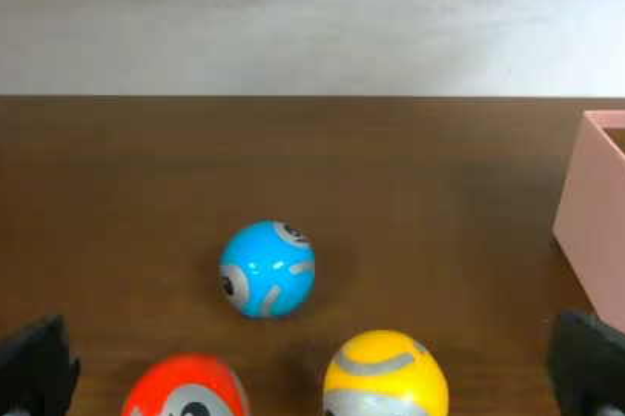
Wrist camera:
Question: Along the line the hand is pointing, how far ahead of the fingertips does the yellow ball seen at x=384, y=393 lie, in centimeters? Return JSON.
Answer: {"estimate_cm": 7.7}

Question: Along the line the hand is pointing, how far ahead of the fingertips does the blue ball seen at x=269, y=258 lie, in centimeters? Return JSON.
Answer: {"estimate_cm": 16.8}

Question: Along the line the hand is pointing, how far ahead of the fingertips does the red ball seen at x=186, y=401 lie, in centimeters? Return JSON.
Answer: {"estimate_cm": 7.2}

Question: The red ball seen at x=186, y=401, left or right of the fingertips, and how much, in centimeters? Return JSON. Use signs: + is left.
Answer: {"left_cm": 5.4}

Question: My fingers vs the yellow ball seen at x=384, y=393: how far apart, left to right, in centimeters? Return JSON. Positive means left.
Answer: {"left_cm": -3.0}

Question: Where does the blue ball seen at x=269, y=258 sit laterally compared with the fingertips, in centimeters? Return JSON. Use signs: + is left.
Answer: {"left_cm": 2.7}

